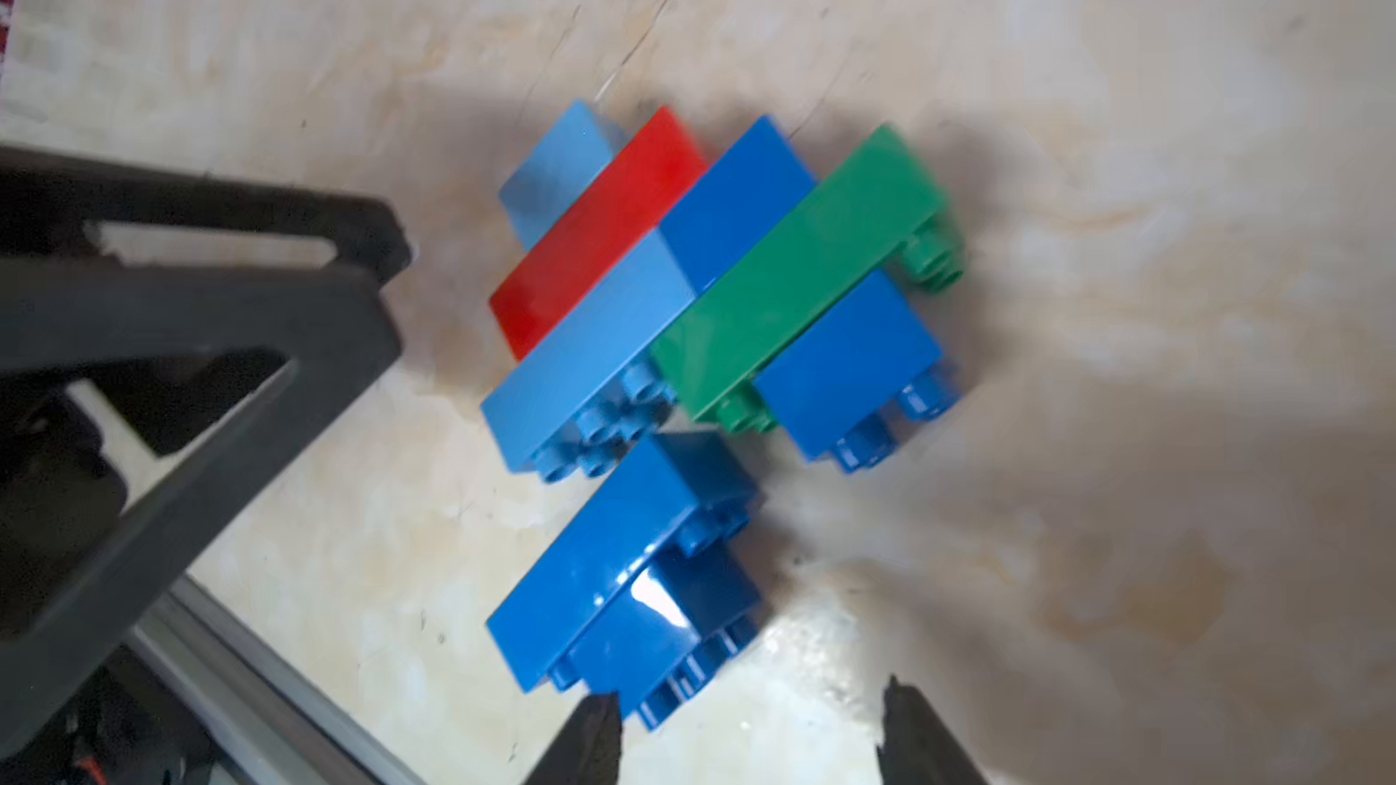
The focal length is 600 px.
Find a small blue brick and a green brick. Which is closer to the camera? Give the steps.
Small blue brick: at (584, 142), depth ≈ 14.6 cm
Green brick: at (871, 217), depth ≈ 11.6 cm
Depths: 11.6 < 14.6
Answer: green brick
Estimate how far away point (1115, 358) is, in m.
0.123
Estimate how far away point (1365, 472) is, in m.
0.106
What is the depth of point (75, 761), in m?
0.264
